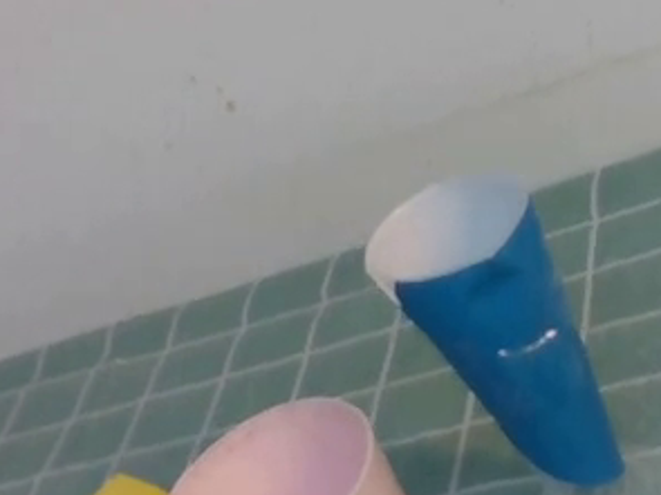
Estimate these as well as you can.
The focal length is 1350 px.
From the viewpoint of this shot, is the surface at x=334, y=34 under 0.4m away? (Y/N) N
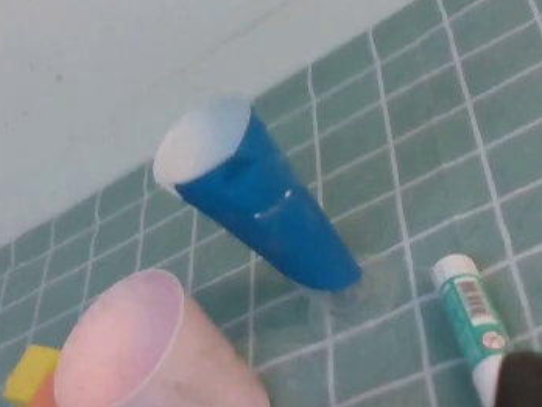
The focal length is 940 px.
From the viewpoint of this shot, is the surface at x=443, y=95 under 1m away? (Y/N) Y
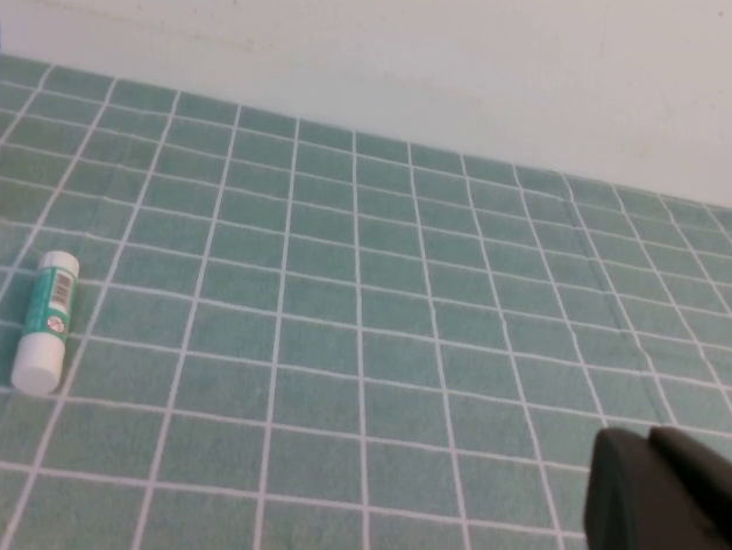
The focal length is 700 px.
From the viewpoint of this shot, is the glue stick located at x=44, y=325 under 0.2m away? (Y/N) N
